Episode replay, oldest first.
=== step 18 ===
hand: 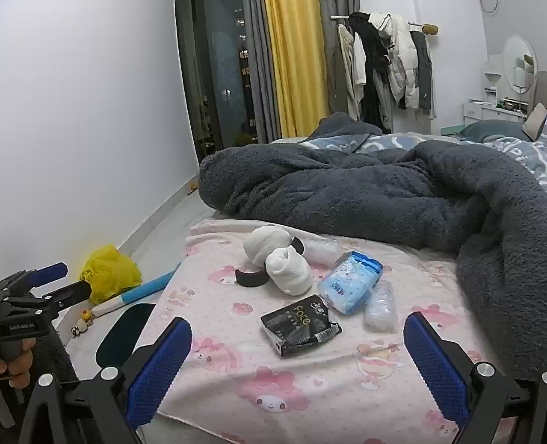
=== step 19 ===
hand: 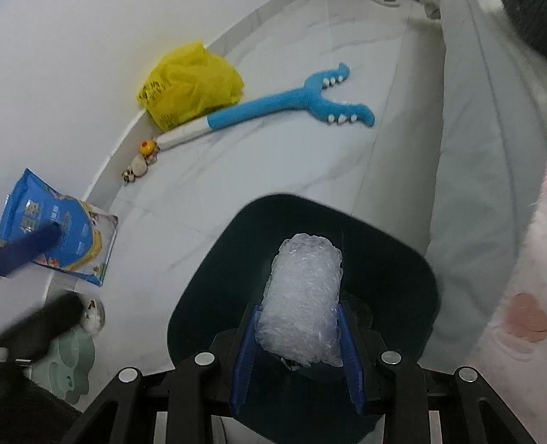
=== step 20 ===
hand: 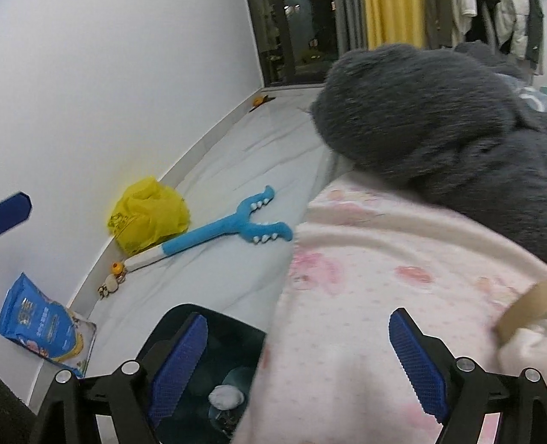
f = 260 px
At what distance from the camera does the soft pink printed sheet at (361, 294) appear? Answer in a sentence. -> I'd say 0.18 m.
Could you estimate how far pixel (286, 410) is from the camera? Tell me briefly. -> Depth: 0.13 m.
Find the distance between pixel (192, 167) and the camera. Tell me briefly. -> Somewhere near 1.38 m.
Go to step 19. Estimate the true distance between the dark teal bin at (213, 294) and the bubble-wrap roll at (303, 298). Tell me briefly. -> Around 0.20 m.
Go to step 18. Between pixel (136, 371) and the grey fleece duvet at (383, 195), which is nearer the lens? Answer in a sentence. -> Pixel (136, 371) is nearer the lens.
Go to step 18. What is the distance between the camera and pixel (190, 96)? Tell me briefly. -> 2.34 m.
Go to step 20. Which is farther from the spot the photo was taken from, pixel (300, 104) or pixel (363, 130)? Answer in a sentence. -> Pixel (300, 104) is more distant.
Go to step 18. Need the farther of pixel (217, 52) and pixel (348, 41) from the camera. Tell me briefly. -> Farther: pixel (217, 52)
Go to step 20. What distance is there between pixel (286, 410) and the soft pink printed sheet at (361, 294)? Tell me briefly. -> Somewhere around 0.10 m.
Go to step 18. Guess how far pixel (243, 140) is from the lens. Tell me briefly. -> Estimated at 2.66 m.
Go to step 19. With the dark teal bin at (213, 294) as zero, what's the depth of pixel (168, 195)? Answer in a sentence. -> Pixel (168, 195) is farther by 0.40 m.
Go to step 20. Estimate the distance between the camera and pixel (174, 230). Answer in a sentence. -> It's roughly 0.93 m from the lens.
